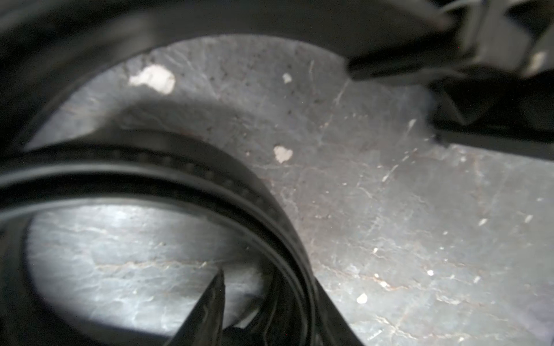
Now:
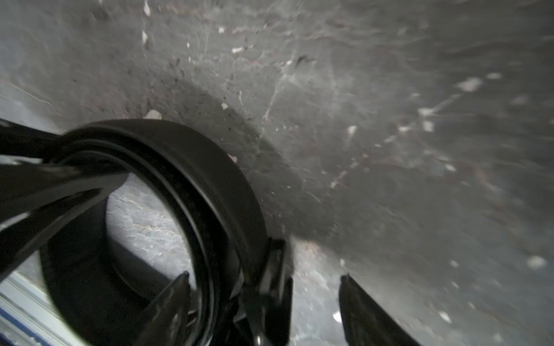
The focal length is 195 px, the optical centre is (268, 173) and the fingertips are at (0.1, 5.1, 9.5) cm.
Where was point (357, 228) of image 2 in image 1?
[393, 217]
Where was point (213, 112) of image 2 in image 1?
[269, 85]
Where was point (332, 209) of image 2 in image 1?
[379, 202]
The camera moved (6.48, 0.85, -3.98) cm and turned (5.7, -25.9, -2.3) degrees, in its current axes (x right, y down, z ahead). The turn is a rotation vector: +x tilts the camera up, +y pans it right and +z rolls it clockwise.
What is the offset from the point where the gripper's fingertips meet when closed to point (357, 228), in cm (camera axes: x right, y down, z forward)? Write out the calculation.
Match in image 1: (393, 217)
Lens distortion: small
Corrected for the turn = (393, 217) rotated by (-5.7, 25.9, 2.3) degrees = (595, 284)
Shift in x = 595 - 357 = 238 px
Pixels from centre = 595 - 268 = 327 px
Depth = (focal length * move right - pixels from centre * move ahead) / shift = (195 * 6.48 - 327 * (-3.98)) / 238 = (1263.6 - (-1301.46)) / 238 = 2565.06 / 238 = 10.8 cm
Right of the camera = (x - centre x) * depth / focal length = (357 - 268) * 10.8 / 195 = 4.9 cm
Down from the camera = (y - centre y) * depth / focal length = (228 - 173) * 10.8 / 195 = 3.0 cm
From the fingertips = (right, down, depth) - fingertips = (4.9, 3.0, 10.8) - (0.1, 5.1, 9.5) = (4.8, -2.1, 1.3) cm
Between the fingers? no
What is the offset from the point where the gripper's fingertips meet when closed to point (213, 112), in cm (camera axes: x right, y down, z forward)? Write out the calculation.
Match in image 1: (269, 85)
Lens distortion: small
Corrected for the turn = (269, 85) rotated by (-5.7, 25.9, 2.3) degrees = (366, 101)
Shift in x = 366 - 213 = 153 px
Pixels from centre = 366 - 268 = 98 px
Depth = (focal length * move right - pixels from centre * move ahead) / shift = (195 * 6.48 - 98 * (-3.98)) / 153 = (1263.6 - (-390.04)) / 153 = 1653.64 / 153 = 10.8 cm
Right of the camera ≈ -3.1 cm
Down from the camera ≈ -3.2 cm
From the fingertips = (right, down, depth) - fingertips = (-3.1, -3.2, 10.8) - (0.1, 5.1, 9.5) = (-3.2, -8.3, 1.3) cm
Between the fingers? no
